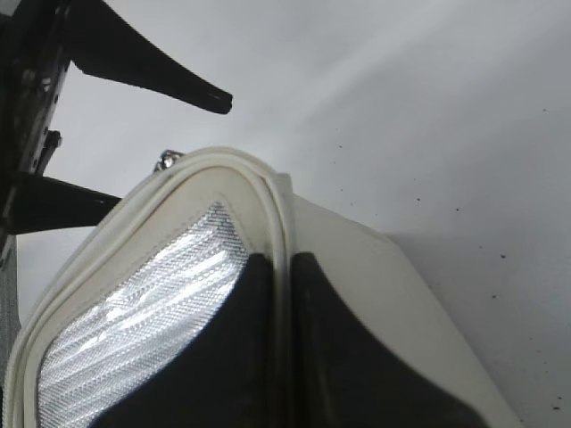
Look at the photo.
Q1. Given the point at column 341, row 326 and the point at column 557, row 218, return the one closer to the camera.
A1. The point at column 341, row 326.

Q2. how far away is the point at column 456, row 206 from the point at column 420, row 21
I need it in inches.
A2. 4 in.

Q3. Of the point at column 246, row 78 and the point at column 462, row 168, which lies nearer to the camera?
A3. The point at column 462, row 168.

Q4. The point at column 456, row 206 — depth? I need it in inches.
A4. 8 in.

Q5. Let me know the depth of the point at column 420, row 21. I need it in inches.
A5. 10 in.

